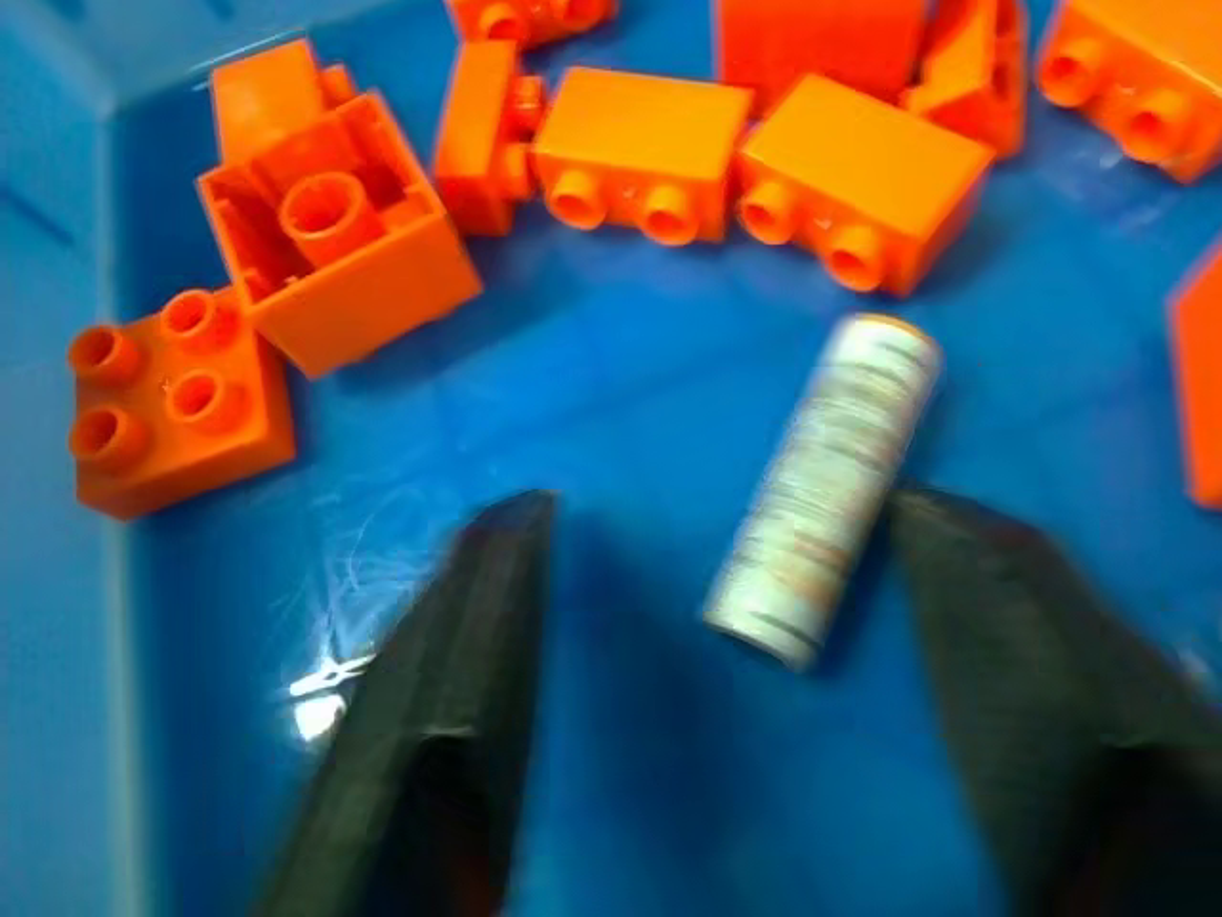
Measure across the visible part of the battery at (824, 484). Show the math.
Real size ≈ 1.5 cm
Opposite edges: (772, 459), (879, 510)
Apparent size = √((879 - 772)² + (510 - 459)²) = 119 px
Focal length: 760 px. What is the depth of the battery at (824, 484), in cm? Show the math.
Distance from the camera = focal length × real size / apparent size = 760 × 1.5 / 119 = 9.6 cm
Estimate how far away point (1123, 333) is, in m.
0.110
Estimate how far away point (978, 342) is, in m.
0.113
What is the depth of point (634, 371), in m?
0.118
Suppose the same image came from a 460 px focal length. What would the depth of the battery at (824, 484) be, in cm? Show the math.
Distance from the camera = focal length × real size / apparent size = 460 × 1.5 / 119 = 5.8 cm
